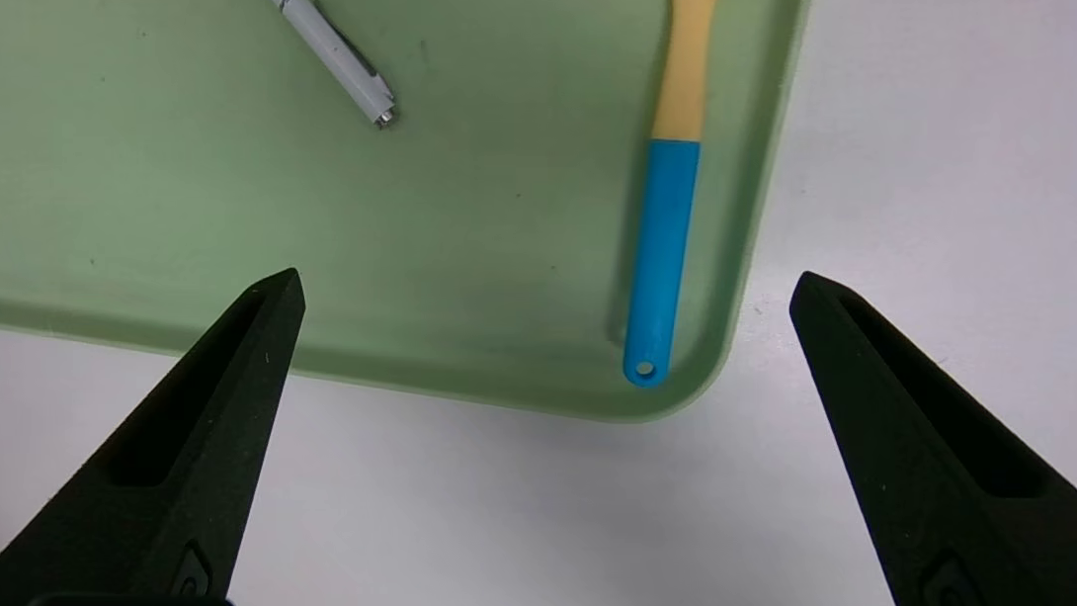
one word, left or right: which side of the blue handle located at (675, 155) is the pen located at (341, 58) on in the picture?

left

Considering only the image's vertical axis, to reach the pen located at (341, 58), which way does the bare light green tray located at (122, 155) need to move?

up

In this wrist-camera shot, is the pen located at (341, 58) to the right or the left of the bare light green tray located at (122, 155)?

right

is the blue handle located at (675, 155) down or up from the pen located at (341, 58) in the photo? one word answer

down

